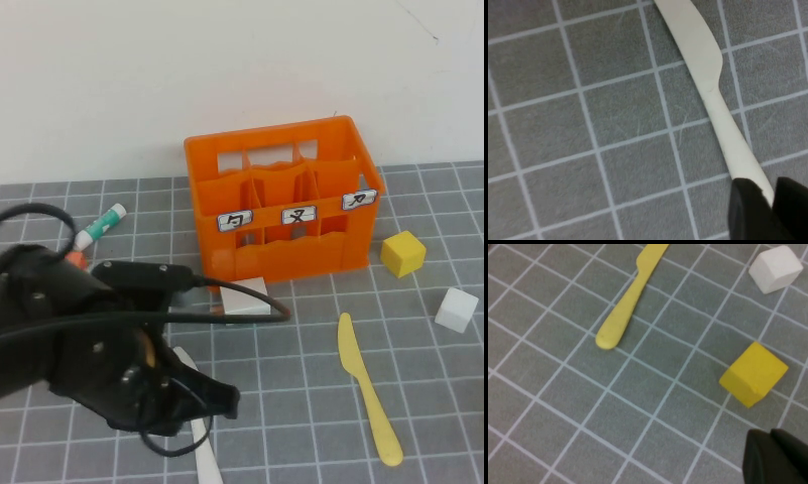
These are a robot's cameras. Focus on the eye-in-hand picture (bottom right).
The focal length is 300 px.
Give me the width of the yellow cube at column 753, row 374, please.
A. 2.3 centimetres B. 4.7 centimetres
B. 4.7 centimetres
